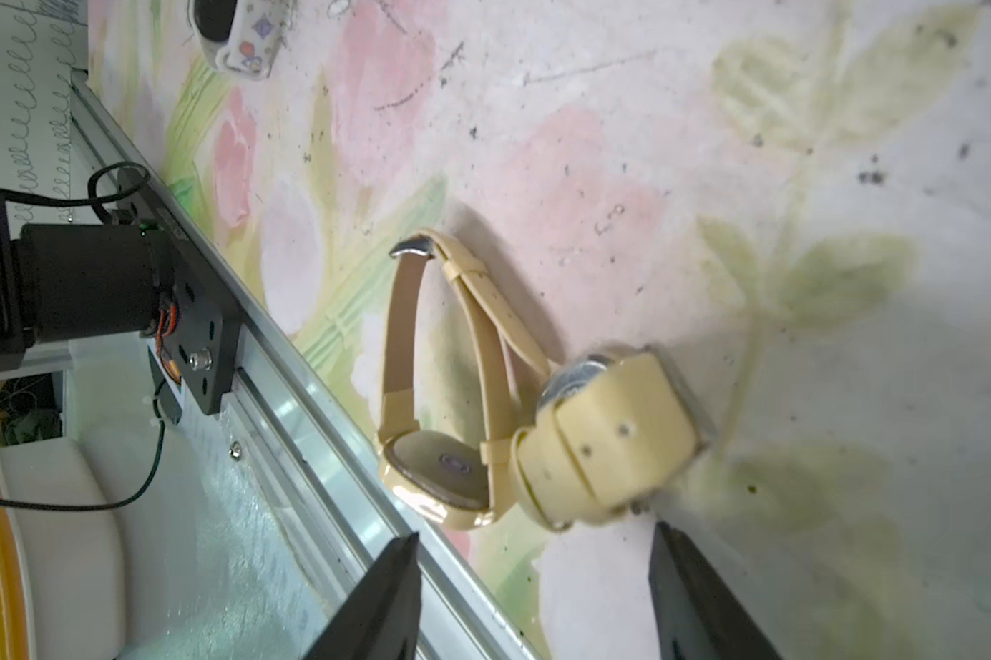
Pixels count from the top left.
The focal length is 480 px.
relative position of the cream watch at 610,454 wrt fingertips in gripper coords
Measure in centimeters. Use a full sentence.
For the tool tip to get to the cream watch at 610,454, move it 1.0 cm right, 4.1 cm up and 1.5 cm back.
